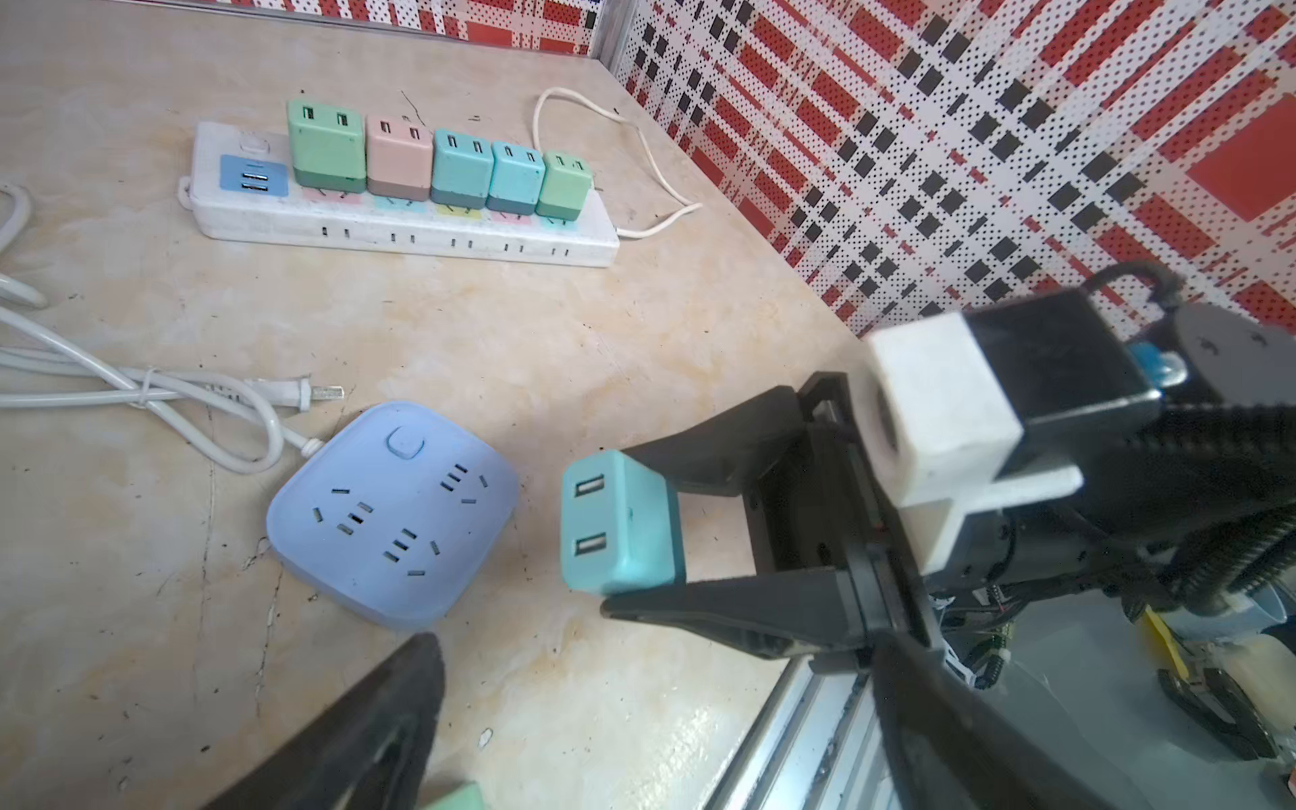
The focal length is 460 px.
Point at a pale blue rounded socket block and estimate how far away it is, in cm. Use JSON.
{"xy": [623, 538], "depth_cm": 14.0}
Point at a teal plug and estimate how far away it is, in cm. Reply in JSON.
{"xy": [461, 158], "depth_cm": 33.7}
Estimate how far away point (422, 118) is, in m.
0.459
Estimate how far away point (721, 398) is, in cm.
43.2
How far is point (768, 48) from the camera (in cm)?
62.9
